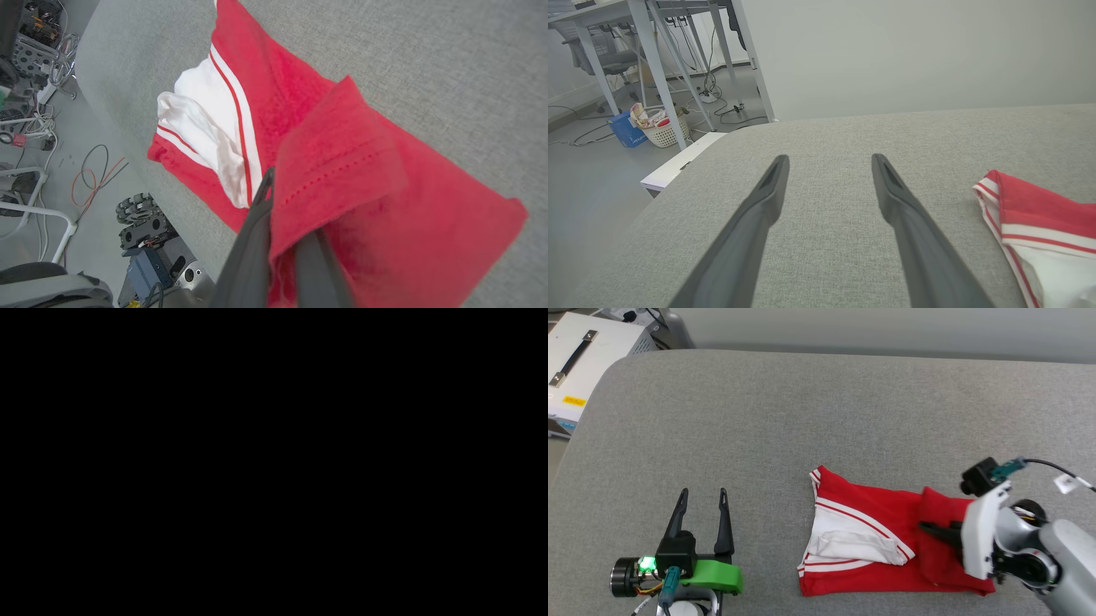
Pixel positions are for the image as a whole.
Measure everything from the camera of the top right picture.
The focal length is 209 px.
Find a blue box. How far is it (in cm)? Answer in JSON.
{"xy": [627, 129], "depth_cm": 132.5}
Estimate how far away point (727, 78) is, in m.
2.59
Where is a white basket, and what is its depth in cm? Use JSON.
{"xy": [662, 128], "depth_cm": 123.7}
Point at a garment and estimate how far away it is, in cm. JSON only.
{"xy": [1031, 214], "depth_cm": 17.1}
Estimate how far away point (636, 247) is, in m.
0.25
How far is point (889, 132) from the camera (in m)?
0.35
